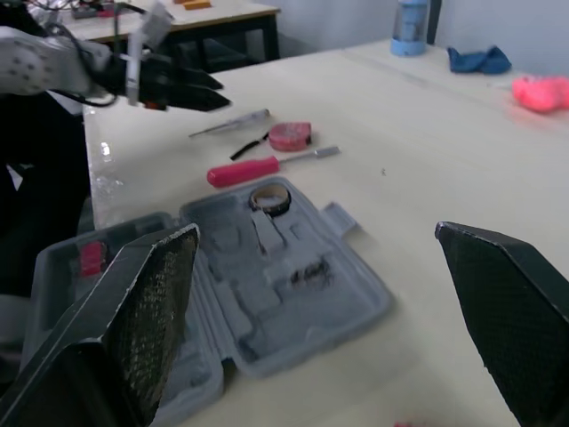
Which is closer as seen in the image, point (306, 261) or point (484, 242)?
point (484, 242)

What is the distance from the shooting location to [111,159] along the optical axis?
47.7 centimetres

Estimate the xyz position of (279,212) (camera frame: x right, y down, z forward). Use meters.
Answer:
(-0.005, -0.001, 0.348)

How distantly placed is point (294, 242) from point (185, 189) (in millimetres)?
167

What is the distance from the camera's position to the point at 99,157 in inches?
19.08

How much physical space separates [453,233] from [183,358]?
19.8cm

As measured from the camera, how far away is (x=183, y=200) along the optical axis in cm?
39.5

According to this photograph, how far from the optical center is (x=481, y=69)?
662 millimetres

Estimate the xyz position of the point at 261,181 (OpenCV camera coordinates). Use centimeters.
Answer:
(-2.5, -3.5, 38.8)

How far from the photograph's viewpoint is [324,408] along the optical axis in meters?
0.21

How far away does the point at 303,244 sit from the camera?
0.31 m

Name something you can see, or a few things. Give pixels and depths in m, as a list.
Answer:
- tool case [292,298]: 0.266 m

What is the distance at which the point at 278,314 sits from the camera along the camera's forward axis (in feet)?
0.84

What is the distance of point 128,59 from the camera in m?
0.39

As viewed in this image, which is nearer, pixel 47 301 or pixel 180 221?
pixel 47 301

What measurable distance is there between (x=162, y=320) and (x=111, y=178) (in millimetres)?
418

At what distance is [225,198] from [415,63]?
0.59 m

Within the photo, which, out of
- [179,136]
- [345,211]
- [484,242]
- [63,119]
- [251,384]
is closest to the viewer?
[484,242]
